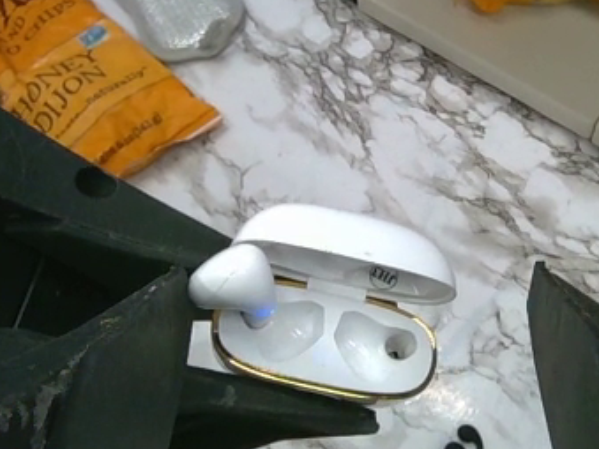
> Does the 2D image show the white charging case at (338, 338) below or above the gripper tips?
below
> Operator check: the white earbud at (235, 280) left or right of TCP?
left
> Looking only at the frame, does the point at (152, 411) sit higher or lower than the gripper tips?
lower
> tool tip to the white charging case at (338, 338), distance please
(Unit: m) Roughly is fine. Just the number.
0.02
